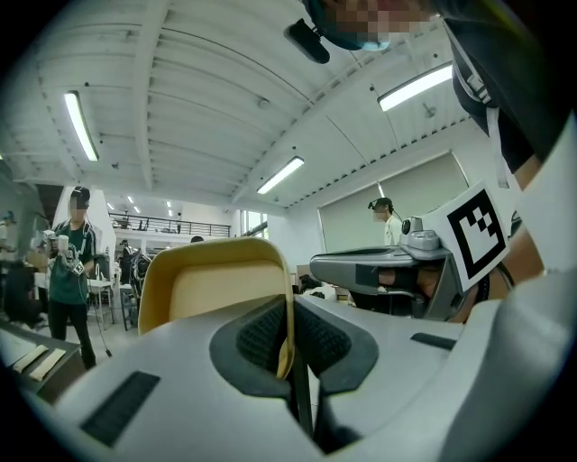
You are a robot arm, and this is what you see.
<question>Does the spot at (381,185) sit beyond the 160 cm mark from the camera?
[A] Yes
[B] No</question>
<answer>[A] Yes</answer>
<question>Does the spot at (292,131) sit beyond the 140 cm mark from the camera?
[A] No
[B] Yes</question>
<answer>[B] Yes</answer>
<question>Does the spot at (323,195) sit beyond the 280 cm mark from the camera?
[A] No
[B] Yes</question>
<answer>[B] Yes</answer>
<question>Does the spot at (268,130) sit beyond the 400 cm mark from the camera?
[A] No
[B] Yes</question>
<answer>[A] No</answer>
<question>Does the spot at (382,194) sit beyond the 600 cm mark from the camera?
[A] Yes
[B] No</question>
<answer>[B] No</answer>
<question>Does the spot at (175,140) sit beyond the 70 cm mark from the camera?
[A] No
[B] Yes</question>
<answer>[B] Yes</answer>
